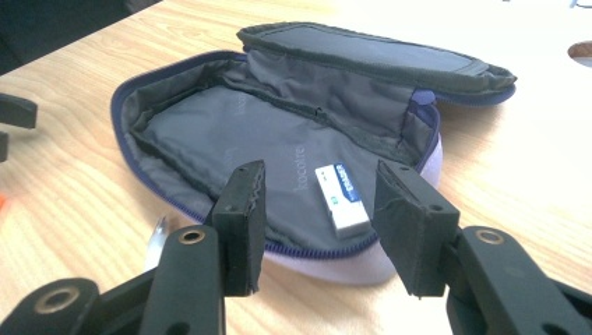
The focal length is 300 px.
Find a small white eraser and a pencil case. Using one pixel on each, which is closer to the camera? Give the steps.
Small white eraser: at (348, 214), depth ≈ 15.6 cm
Pencil case: at (313, 101), depth ≈ 23.3 cm
Compare the depths: 15.6 < 23.3
Closer: small white eraser
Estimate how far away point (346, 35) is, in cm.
28.8
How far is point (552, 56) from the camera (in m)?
0.25
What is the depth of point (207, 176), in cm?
19.4
